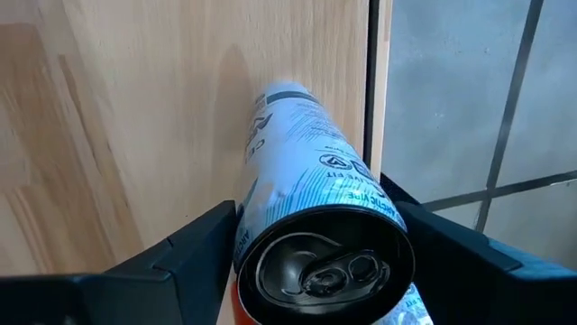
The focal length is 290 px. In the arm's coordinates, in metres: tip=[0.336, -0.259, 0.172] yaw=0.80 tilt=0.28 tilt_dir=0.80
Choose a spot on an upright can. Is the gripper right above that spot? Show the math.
Upright can: pixel (306, 171)
Spot straight below the gripper: (322, 213)
Offset right in the image ≈ -0.010 m
Offset up in the image ≈ 0.020 m
Image right, in the arm's axes = (cos(yaw), sin(yaw)) = (cos(0.80), sin(0.80)) = (0.697, 0.717)
Image up, in the arm's axes = (-sin(yaw), cos(yaw)) = (-0.717, 0.697)
Move = offset right × image right + offset up × image up = -0.010 × (0.697, 0.717) + 0.020 × (-0.717, 0.697) = (-0.021, 0.007) m
Target = tip + move = (0.336, -0.259) + (-0.021, 0.007) = (0.315, -0.252) m
Length of the move = √((-0.021)² + 0.007²) = 0.022 m
Lined up (within 0.02 m)? 0.022 ≥ 0.02, so no
